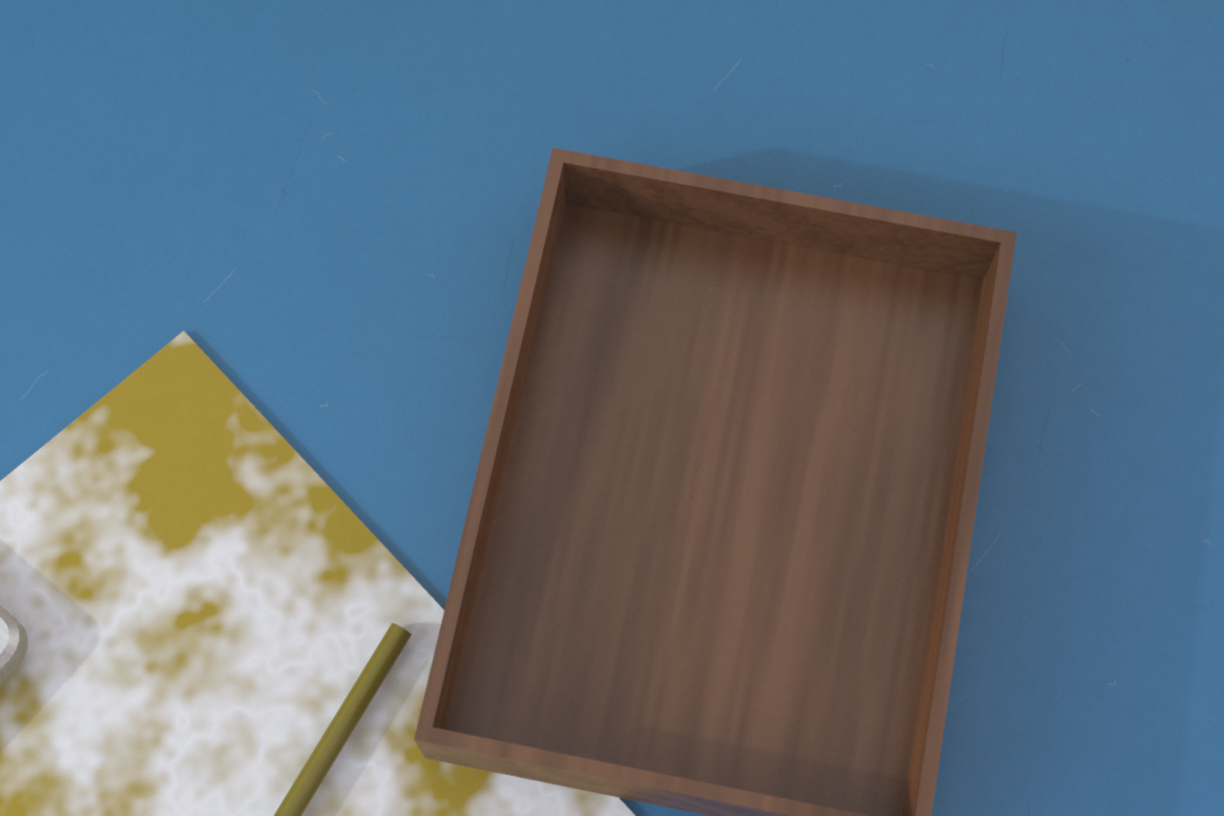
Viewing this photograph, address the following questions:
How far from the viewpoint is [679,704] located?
1.647 ft

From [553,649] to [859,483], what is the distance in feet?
0.303

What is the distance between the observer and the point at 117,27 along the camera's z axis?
1.873ft

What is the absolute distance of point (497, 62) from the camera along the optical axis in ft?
1.861

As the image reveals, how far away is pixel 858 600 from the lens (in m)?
0.511

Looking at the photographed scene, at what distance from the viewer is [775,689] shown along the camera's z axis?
503mm

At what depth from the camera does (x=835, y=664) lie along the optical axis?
505mm

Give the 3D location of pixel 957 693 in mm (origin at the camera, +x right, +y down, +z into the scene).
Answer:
(89, 74, 508)

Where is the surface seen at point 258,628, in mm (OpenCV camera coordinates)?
(-92, 57, 511)

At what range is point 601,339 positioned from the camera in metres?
0.534

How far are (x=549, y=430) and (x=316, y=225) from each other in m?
0.091

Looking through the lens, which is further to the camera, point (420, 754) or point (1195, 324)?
point (1195, 324)

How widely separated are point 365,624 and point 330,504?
0.112ft

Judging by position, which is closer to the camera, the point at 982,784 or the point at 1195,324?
the point at 982,784

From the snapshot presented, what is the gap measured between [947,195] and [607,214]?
9.6cm

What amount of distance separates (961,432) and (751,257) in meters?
0.075

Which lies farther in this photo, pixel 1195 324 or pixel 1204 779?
pixel 1195 324

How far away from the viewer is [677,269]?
0.541 metres

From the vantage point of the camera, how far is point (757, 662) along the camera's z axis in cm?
50.5

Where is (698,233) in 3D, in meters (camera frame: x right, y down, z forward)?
(0.024, -0.048, 0.545)

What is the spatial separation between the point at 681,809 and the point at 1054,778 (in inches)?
3.77
